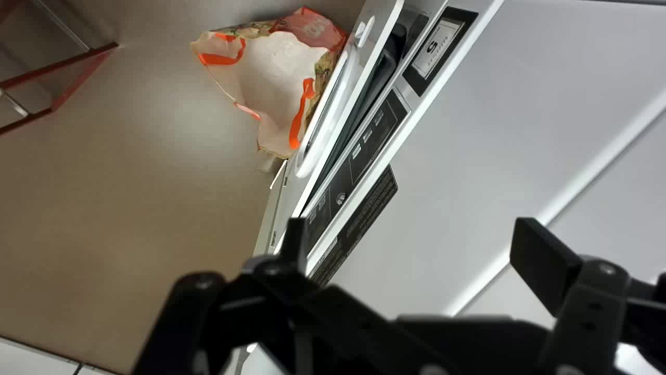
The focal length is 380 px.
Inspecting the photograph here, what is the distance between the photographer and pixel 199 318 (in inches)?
3.70

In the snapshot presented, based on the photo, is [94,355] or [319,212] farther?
[94,355]

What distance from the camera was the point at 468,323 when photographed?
95mm

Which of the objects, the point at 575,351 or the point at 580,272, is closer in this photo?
the point at 575,351

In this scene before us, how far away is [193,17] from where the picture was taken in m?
1.43

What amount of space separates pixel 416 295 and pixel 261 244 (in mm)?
844

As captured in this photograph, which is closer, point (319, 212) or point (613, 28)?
point (613, 28)

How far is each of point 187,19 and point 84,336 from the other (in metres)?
1.91

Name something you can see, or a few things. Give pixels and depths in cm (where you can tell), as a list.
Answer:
- open orange-handled bag (273,89)
- control panel (358,156): 61.7 cm

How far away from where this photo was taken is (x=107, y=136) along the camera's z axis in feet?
5.37

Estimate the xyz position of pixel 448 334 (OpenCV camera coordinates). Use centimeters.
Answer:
(2.7, 3.5, 9.1)

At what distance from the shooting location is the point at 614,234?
0.18m

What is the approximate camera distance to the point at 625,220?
0.18 metres

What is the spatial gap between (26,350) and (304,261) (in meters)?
2.87

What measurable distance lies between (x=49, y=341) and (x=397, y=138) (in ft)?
8.70

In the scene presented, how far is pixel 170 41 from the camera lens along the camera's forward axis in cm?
146.3

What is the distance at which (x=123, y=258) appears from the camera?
1.95m

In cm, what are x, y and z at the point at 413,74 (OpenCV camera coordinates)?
(11.5, -16.8, 56.5)
